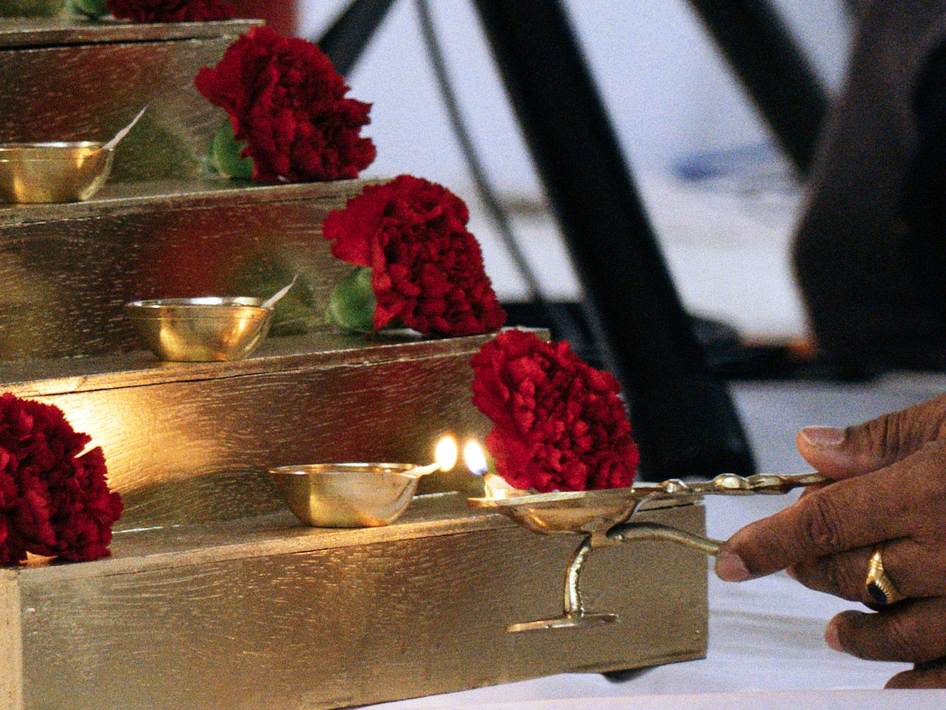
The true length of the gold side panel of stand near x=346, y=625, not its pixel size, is 0.27 m.
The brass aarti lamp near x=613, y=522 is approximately 0.05 m in width.
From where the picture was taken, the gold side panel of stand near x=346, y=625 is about 1.29 m away.
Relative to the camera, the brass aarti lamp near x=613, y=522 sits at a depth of 1.27 m.
